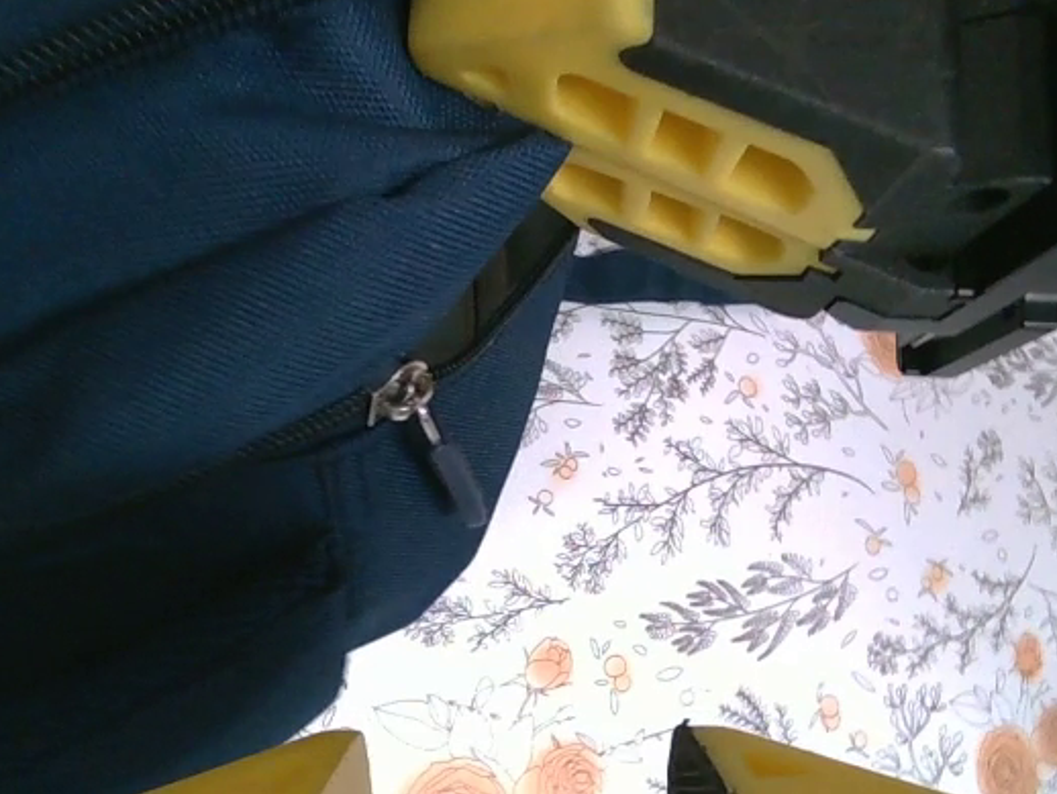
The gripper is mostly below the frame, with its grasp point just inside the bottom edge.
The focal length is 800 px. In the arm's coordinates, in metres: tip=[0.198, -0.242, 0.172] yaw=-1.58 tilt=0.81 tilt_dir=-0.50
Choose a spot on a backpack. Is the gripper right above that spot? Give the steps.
Backpack: pixel (207, 282)
Where the gripper would land: (285, 709)
Error right in the image ≈ -0.039 m
Error up in the image ≈ 0.059 m
Image right, in the arm's axes = (cos(yaw), sin(yaw)) = (cos(-1.58), sin(-1.58)) = (-0.009, -1.000)
Image up, in the arm's axes = (-sin(yaw), cos(yaw)) = (1.000, -0.009)
Move = error right × image right + error up × image up = -0.039 × (-0.009, -1.000) + 0.059 × (1.000, -0.009) = (0.059, 0.038) m
Goal = tip + move = (0.198, -0.242) + (0.059, 0.038) = (0.257, -0.204) m
Length of the move = √(0.059² + 0.038²) = 0.070 m
Lined up (within 0.02 m)? 0.070 ≥ 0.02, so no
